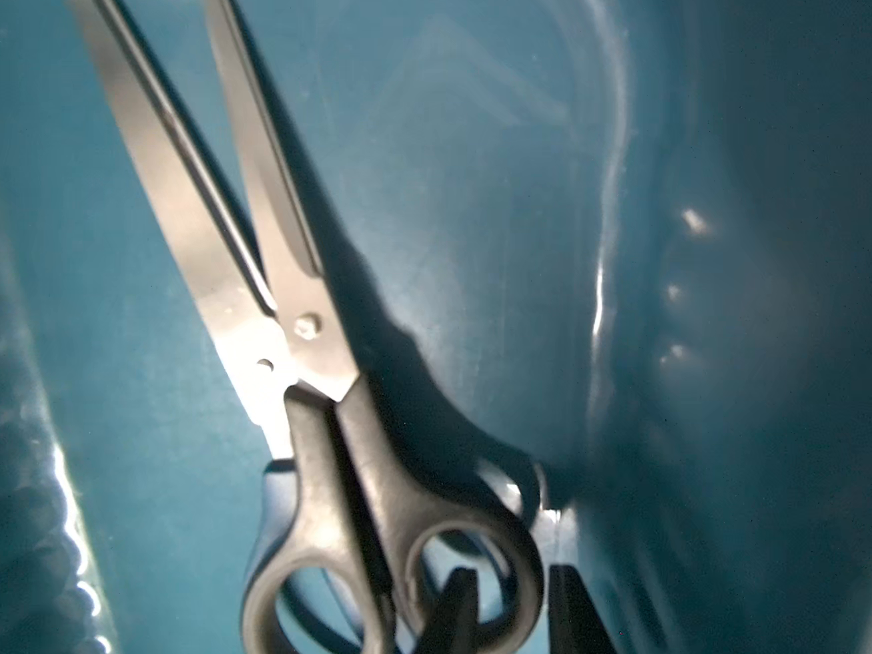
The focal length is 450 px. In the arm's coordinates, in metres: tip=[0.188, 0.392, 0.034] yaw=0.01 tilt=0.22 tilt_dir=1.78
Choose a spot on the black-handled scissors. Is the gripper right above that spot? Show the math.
Black-handled scissors: pixel (263, 301)
Going straight down, the gripper lands at: (497, 602)
Offset right in the image ≈ -0.053 m
Offset up in the image ≈ 0.057 m
Image right, in the arm's axes = (cos(yaw), sin(yaw)) = (cos(0.01), sin(0.01)) = (1.000, 0.010)
Image up, in the arm's axes = (-sin(yaw), cos(yaw)) = (-0.010, 1.000)
Move = offset right × image right + offset up × image up = -0.053 × (1.000, 0.010) + 0.057 × (-0.010, 1.000) = (-0.054, 0.056) m
Target = tip + move = (0.188, 0.392) + (-0.054, 0.056) = (0.134, 0.448) m
Distance to move = √((-0.054)² + 0.056²) = 0.078 m
Lined up (within 0.02 m)? 0.078 ≥ 0.02, so no
